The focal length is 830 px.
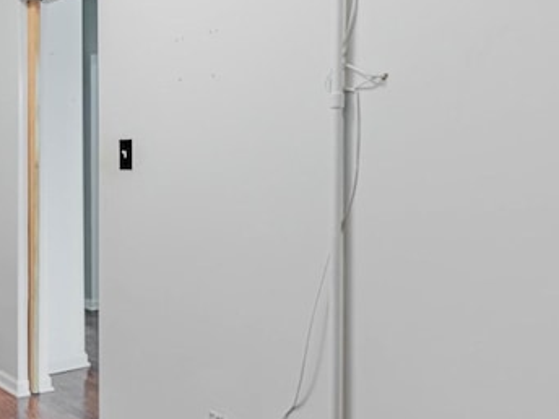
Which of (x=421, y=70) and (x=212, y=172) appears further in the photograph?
(x=212, y=172)

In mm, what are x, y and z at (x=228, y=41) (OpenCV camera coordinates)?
(-165, -539, 2673)

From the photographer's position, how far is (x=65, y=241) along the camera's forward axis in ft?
15.2

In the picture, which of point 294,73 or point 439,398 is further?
point 294,73

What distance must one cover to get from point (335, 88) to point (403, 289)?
57cm

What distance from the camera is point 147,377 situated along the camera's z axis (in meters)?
3.12

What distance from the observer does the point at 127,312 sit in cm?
322

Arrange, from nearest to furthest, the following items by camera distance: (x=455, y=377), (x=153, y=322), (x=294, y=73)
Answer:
(x=455, y=377)
(x=294, y=73)
(x=153, y=322)

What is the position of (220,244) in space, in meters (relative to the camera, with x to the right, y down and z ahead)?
(-0.20, 0.12, 2.71)

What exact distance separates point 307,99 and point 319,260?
458 millimetres

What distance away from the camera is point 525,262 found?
1.82m

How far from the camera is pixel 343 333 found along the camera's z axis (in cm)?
225

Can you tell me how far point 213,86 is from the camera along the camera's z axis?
2.74 m

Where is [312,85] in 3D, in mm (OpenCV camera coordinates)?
(93, -349, 2344)

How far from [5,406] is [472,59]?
2994 millimetres

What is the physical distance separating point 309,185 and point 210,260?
0.56m

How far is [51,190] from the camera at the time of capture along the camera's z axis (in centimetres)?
455

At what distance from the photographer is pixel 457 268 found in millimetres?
1964

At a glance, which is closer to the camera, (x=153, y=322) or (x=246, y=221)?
(x=246, y=221)

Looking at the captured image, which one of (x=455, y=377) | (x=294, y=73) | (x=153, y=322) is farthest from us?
(x=153, y=322)

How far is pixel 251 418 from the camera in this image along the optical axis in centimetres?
260

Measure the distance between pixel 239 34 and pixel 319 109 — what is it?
0.47 metres

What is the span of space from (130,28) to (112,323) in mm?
1167
